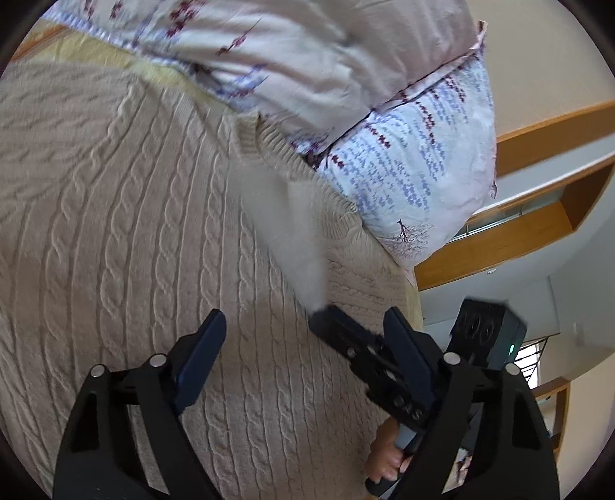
please estimate depth for the spot at pixel (x=433, y=272)
Roughly is fine.
1620 millimeters from the camera.

please estimate depth for the spot at pixel (x=174, y=309)
Roughly is fine.
109 millimeters from the camera.

please estimate depth for the spot at pixel (x=107, y=297)
Roughly is fine.
79 millimeters from the camera.

please estimate depth for the spot at pixel (x=308, y=340)
Roughly is fine.
191 millimeters from the camera.

please estimate depth for the spot at pixel (x=170, y=329)
Roughly is fine.
103 millimeters from the camera.

please estimate depth for the spot at pixel (x=187, y=364)
Roughly is fine.
73 millimeters from the camera.

Roughly how far is the spot at pixel (x=107, y=297) from the spot at pixel (x=308, y=340) in the actual scene? Roughly is fine.
The distance is about 156 millimeters.

Tell me the distance from the camera to the spot at pixel (x=193, y=70). Roughly is fine.
Depth: 155 millimeters.

